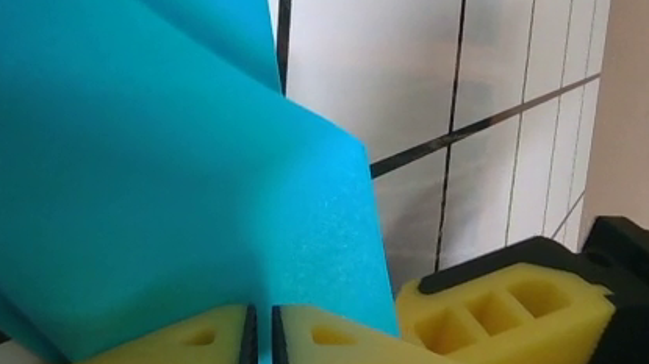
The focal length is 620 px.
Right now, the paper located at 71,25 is 6cm from the gripper tips.
